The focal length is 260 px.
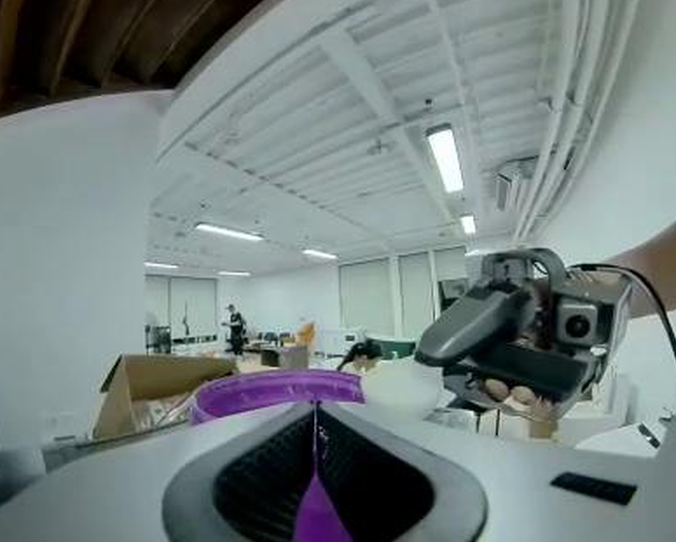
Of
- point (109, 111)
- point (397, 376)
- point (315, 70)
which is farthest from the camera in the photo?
point (315, 70)

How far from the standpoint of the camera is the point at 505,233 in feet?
15.872

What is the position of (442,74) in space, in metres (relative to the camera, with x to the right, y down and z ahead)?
(0.841, -1.512, 1.716)

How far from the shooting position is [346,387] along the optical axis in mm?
215

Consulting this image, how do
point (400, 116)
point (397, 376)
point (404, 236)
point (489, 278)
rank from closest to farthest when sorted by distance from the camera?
point (397, 376) < point (489, 278) < point (400, 116) < point (404, 236)

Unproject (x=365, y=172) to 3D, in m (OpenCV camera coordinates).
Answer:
(0.383, -1.309, 3.381)

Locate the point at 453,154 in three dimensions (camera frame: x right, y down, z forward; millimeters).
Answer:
(1122, -1109, 2341)

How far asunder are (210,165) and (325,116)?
1400mm

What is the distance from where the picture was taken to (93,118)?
93.0 centimetres

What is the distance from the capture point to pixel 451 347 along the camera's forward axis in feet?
0.508

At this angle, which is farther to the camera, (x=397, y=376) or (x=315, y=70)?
(x=315, y=70)

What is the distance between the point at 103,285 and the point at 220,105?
1441mm

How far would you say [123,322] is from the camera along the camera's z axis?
3.986 feet

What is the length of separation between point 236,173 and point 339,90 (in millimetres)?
1655

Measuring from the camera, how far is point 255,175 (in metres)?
3.078

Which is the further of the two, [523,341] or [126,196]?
[126,196]

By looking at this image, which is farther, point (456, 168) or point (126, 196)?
point (456, 168)

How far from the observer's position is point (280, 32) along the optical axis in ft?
3.529

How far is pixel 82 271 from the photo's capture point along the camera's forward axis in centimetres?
98.8

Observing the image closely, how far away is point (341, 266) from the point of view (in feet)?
17.667

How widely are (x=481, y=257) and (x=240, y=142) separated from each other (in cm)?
284.6

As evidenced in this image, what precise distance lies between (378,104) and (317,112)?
545mm

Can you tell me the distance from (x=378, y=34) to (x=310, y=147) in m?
1.492
